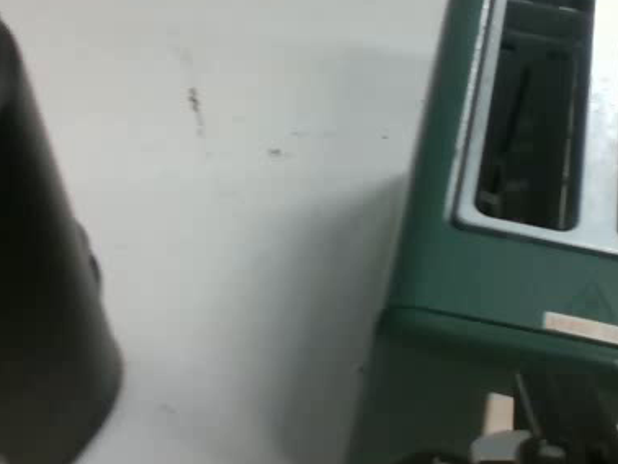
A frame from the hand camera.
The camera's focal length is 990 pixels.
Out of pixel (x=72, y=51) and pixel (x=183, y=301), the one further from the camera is pixel (x=72, y=51).
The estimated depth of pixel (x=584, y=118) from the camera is 35 centimeters.
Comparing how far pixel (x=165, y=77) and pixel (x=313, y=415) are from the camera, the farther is pixel (x=165, y=77).
